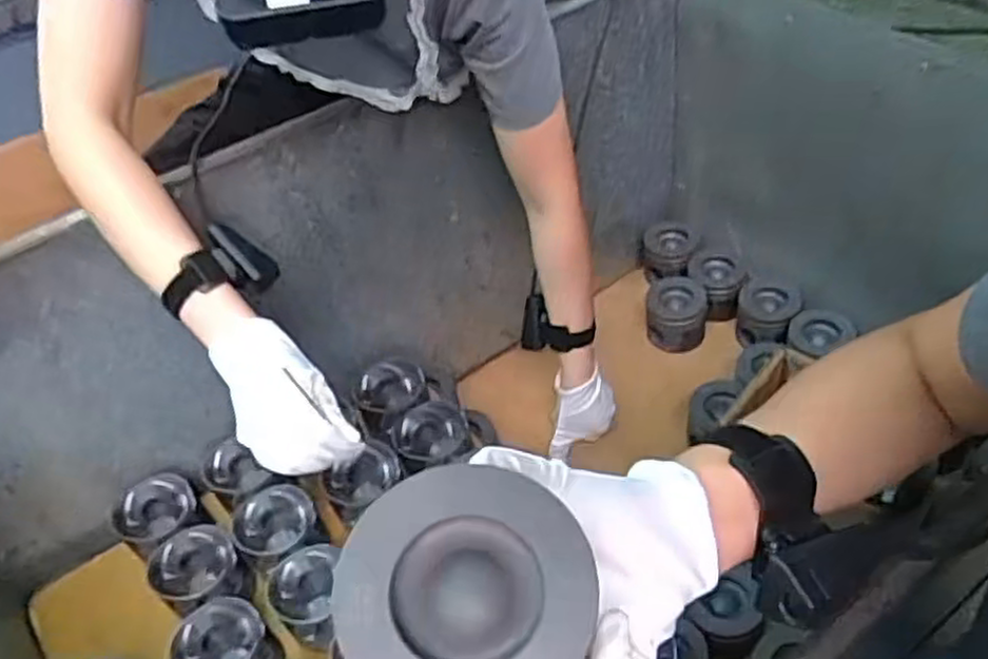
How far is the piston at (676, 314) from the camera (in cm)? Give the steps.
Endpoints: (676, 276), (676, 353)
Physical size ≈ 11.6 cm
Apparent size = 353 - 276 = 77 px
Focal length ≈ 780 px
Distance = focal length * physical size / apparent size = 780 * 11.6 / 77 = 117.5 cm
